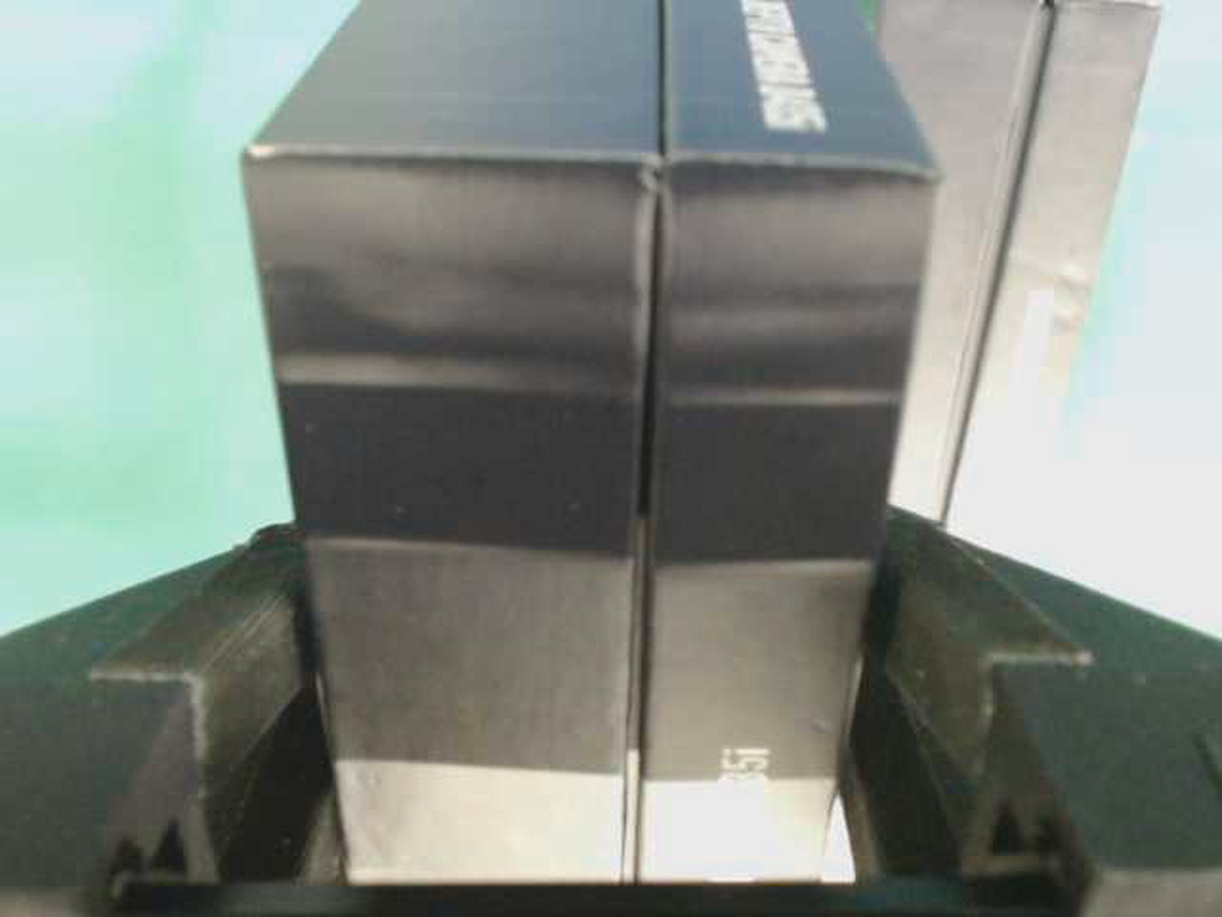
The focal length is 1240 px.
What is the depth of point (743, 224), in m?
0.088
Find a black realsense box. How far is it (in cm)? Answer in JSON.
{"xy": [451, 182], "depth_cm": 8.6}
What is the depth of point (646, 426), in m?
0.101
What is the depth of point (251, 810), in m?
0.120
